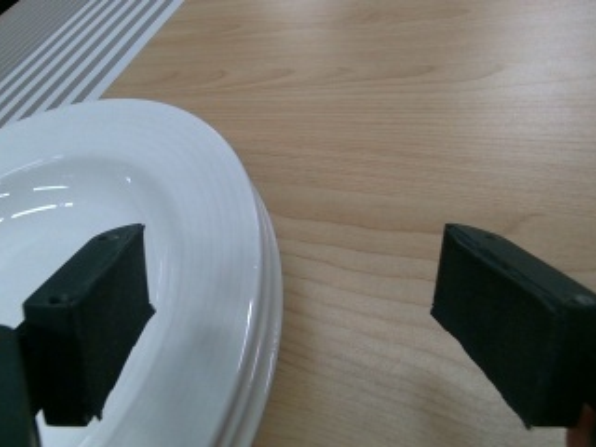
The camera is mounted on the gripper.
Prompt: How far into the scene is the plates at column 51, row 231, counting from the camera?
1: 303 millimeters 2: 179 millimeters
Response: 2

Prompt: does the point at column 304, row 252 sit closer to the lens than the point at column 120, row 66 does
1: Yes 2: No
Response: 1

Prompt: what depth is the point at column 34, row 254 at
1: 176 millimeters 2: 85 millimeters 3: 41 millimeters
Response: 1

Prompt: Estimate depth: the point at column 86, row 73.
1: 326 millimeters 2: 182 millimeters
Response: 1

Prompt: How far back from the point at column 13, row 412 is the point at column 589, row 267 along the optical axis?
1: 160 millimeters 2: 103 millimeters 3: 67 millimeters
Response: 2

Prompt: Tell me the distance between the camera and the point at column 397, row 136.
1: 206 millimeters 2: 122 millimeters 3: 72 millimeters 4: 43 millimeters
Response: 1

